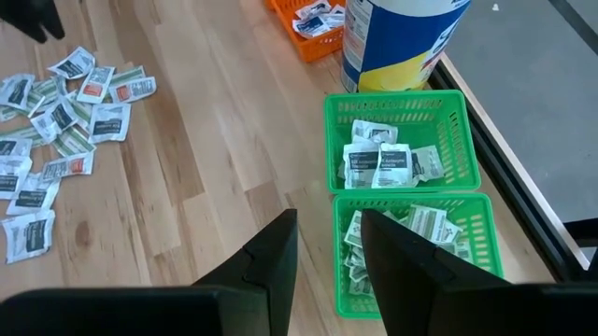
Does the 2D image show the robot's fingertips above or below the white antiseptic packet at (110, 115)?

below

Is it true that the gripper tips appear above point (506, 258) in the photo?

yes

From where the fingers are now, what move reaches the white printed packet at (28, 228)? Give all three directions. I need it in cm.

left by 34.2, down by 13.9, forward by 21.3

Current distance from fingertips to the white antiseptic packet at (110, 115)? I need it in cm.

40.7

